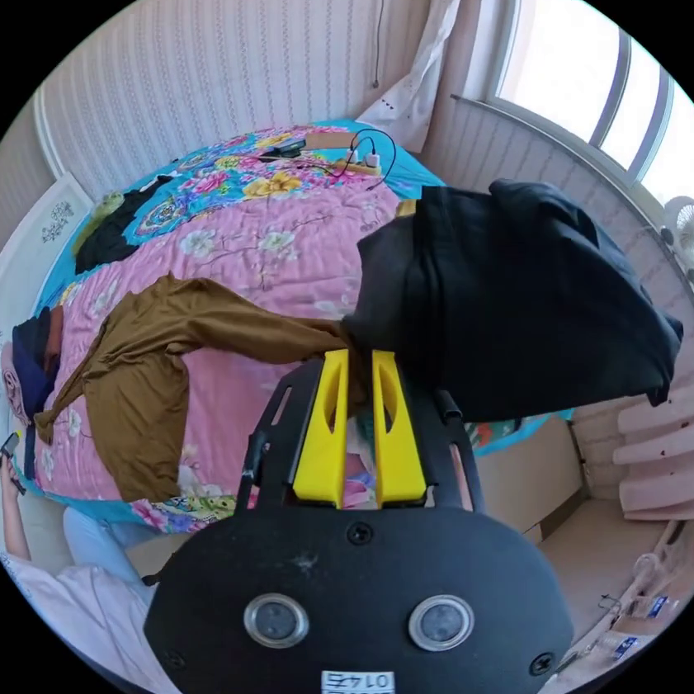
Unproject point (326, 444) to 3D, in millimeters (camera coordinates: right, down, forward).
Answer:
(-7, 31, 71)

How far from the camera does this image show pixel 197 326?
1.316 feet

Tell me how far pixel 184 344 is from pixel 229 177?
73.9 cm

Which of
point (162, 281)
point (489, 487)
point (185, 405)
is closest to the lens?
point (185, 405)

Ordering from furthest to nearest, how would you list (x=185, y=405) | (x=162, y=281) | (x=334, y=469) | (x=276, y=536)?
(x=162, y=281) > (x=185, y=405) > (x=334, y=469) > (x=276, y=536)

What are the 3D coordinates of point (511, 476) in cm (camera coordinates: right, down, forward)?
(71.1, 56.2, 75.5)

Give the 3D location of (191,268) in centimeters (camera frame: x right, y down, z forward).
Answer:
(-37.8, -19.1, 47.5)

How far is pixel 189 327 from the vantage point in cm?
40.2

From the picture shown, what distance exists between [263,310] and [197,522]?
42.1 centimetres

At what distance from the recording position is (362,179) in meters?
0.642

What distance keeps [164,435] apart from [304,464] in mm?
412

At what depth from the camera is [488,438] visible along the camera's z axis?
207 mm

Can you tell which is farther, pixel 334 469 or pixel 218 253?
pixel 218 253

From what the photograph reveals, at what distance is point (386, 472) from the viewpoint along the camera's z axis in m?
0.062

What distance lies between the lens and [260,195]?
0.616 meters

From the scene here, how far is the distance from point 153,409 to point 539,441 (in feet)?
4.585

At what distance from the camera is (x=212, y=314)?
1.357 feet

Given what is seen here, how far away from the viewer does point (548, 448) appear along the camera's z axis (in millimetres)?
793

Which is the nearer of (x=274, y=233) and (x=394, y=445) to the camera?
(x=394, y=445)

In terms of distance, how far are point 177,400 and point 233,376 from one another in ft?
0.390

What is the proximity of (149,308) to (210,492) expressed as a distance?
0.436m

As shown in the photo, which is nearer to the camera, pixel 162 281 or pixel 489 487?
pixel 162 281

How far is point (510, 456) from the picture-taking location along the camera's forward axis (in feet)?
2.602
